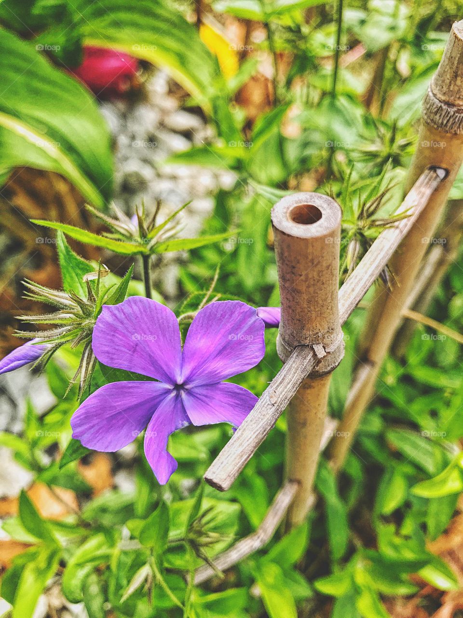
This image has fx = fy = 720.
<question>how big is the lavender petal near (116, 413) lengthwise</question>
<answer>Roughly 1.5 cm at its longest.</answer>
<question>How broad is the lavender petal near (116, 413)?</question>
<answer>roughly 0.9 cm</answer>
<question>Figure out the length of the purple flower near (174, 374).</question>
<answer>It comes to about 3.1 cm.</answer>
